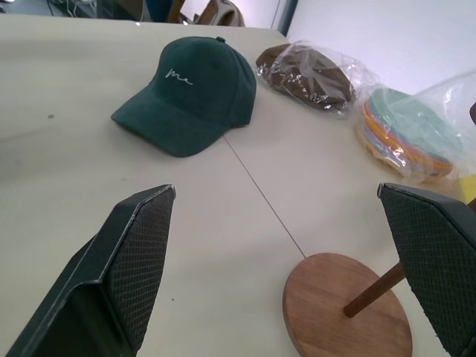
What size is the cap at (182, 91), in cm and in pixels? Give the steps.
Actual span ≈ 15.1 cm
Endpoints: (156, 70), (231, 129)
Apparent span = √((231 - 156)² + (129 - 70)²) = 95 px
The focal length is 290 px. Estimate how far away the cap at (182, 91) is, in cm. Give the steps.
Distance = focal length × actual span / apparent span = 290 × 15.1 / 95 = 46.1 cm
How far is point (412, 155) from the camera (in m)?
0.516
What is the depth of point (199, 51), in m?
0.445
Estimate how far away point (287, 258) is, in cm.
36.4
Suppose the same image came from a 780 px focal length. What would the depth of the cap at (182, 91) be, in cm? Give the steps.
Distance = focal length × actual span / apparent span = 780 × 15.1 / 95 = 124.0 cm
